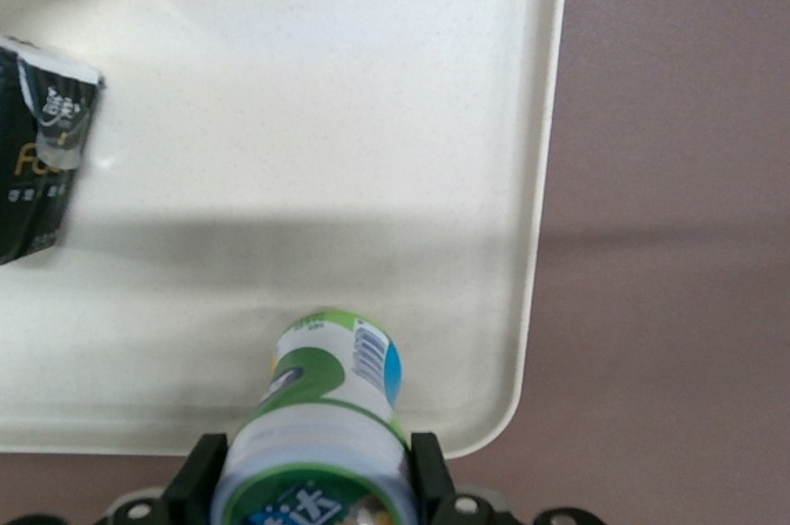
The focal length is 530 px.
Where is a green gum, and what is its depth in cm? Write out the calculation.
Position in the image: (317, 489)
Endpoints: (227, 456), (406, 456)
Span in pixels = 406 - 227 = 179 px
Actual span: about 4.6 cm
Depth = focal length * actual span / span in pixels = 530 * 4.6 / 179 = 13.6 cm
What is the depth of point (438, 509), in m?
0.106
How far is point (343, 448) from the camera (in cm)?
13.0
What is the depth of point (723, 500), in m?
0.252
